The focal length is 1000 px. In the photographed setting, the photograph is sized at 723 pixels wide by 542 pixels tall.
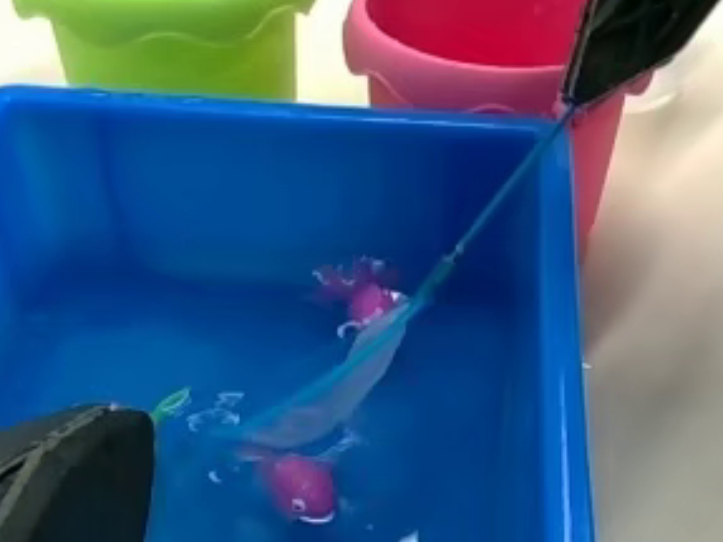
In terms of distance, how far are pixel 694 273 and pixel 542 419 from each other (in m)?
0.193

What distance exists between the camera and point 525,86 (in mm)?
322

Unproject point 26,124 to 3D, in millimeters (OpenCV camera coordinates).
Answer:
(-108, -46, 339)

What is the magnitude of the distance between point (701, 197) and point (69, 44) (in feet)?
0.858

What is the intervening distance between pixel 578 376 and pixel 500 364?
0.336ft

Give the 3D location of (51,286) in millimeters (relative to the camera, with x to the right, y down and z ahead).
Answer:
(-108, 6, 357)

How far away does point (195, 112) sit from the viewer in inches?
13.24

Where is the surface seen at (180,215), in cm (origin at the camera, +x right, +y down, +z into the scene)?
(-6.2, -1.8, 35.1)

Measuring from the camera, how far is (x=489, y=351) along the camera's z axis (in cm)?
33.4

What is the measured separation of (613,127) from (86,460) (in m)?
0.316

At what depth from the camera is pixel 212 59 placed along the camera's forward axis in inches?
13.84

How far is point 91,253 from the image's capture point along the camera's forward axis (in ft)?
1.180

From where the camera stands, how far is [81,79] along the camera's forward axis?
0.360 meters

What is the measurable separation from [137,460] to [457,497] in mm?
194

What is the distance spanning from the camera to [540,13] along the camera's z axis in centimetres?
38.0

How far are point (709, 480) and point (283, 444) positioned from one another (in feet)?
0.430

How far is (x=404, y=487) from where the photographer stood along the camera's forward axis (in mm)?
278

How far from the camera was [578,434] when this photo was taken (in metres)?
0.212
